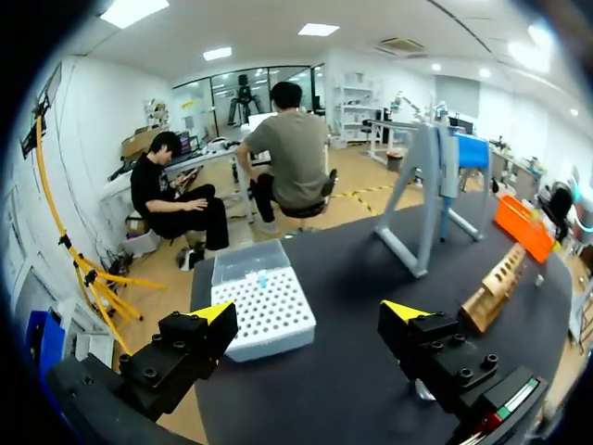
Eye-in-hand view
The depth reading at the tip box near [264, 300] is 0.25 m.
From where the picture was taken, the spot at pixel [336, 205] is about 2.07 m away.
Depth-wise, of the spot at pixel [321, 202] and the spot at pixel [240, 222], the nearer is the spot at pixel [321, 202].
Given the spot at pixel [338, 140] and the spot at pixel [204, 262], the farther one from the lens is the spot at pixel [338, 140].
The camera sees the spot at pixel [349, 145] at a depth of 4.25 m.
